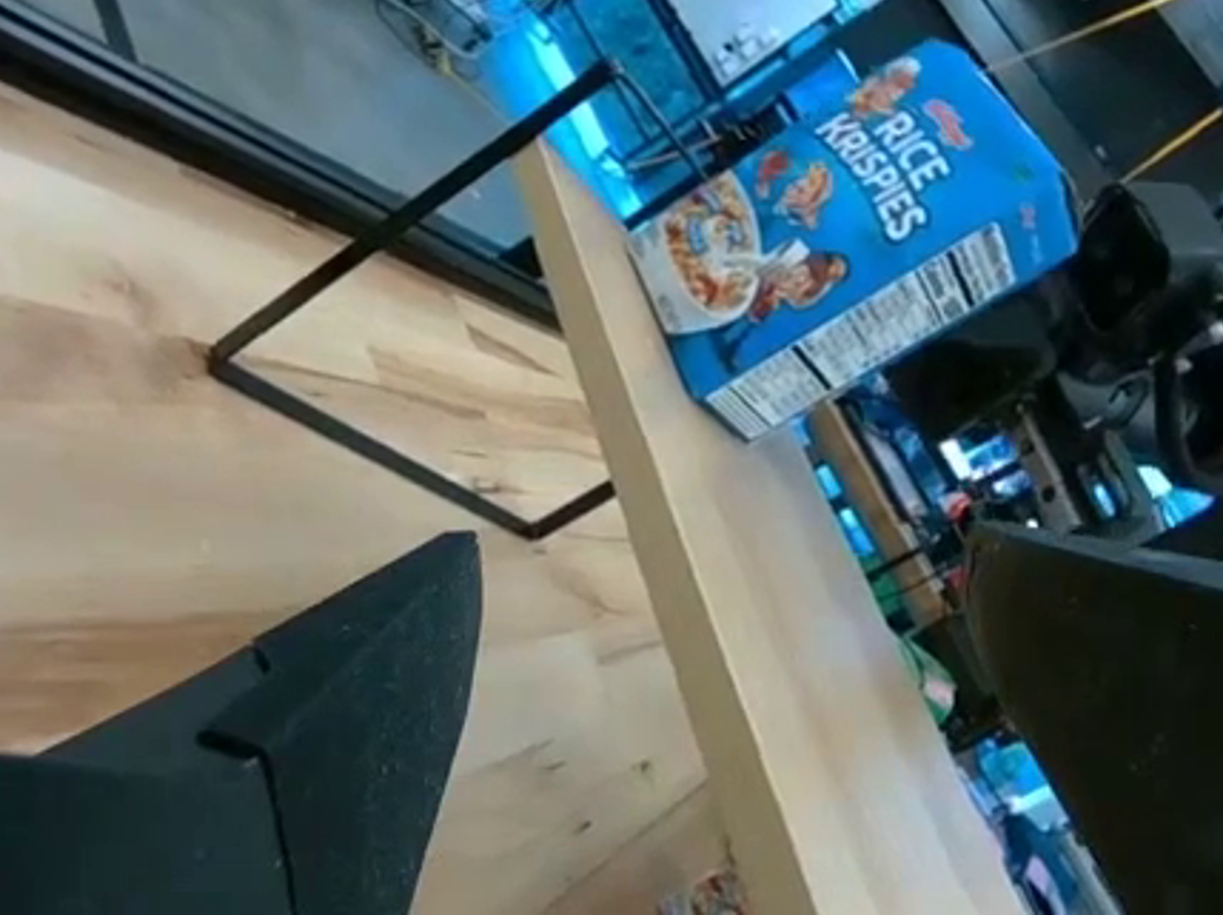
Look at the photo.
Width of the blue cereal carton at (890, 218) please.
8 centimeters

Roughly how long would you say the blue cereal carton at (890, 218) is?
12 centimeters

